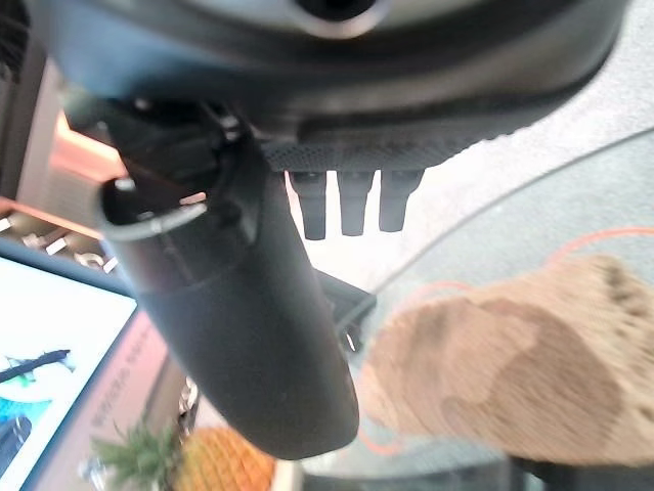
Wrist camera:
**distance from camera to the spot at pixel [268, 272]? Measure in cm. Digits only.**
6.3

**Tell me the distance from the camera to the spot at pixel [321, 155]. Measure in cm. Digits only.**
6.6

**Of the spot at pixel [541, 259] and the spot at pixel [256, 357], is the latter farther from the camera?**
Nope

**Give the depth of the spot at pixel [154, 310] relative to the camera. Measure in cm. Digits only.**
6.0

